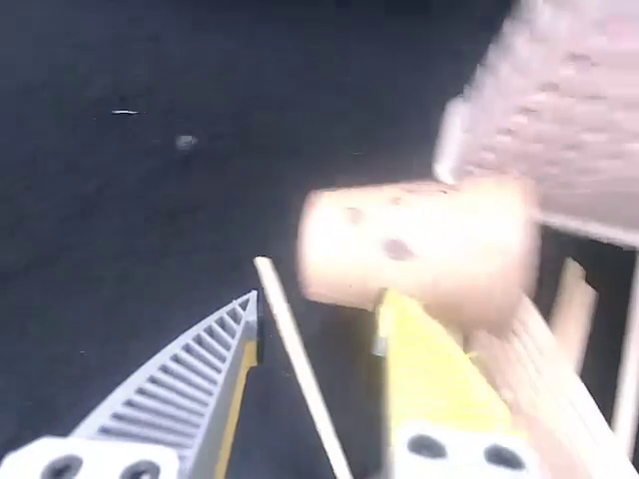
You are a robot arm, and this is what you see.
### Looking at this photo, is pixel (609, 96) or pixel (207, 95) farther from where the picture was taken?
pixel (207, 95)

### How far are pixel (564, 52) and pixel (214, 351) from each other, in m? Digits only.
0.148

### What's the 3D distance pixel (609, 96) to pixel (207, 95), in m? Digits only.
0.202

